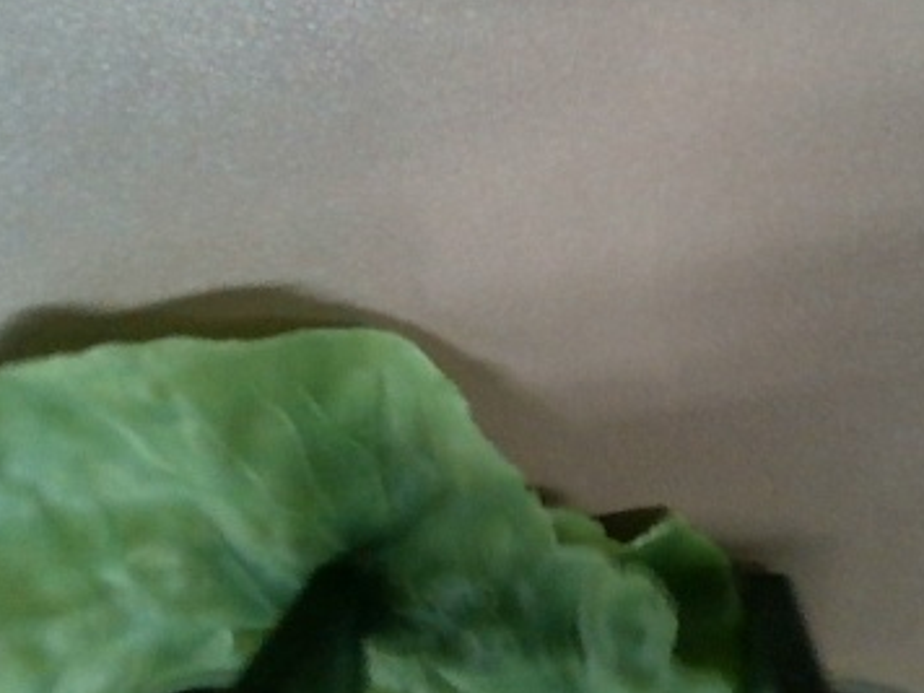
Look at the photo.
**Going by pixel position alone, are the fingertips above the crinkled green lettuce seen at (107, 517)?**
No

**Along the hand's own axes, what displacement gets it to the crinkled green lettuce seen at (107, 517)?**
Left 6.0 centimetres, up 3.0 centimetres and back 2.3 centimetres

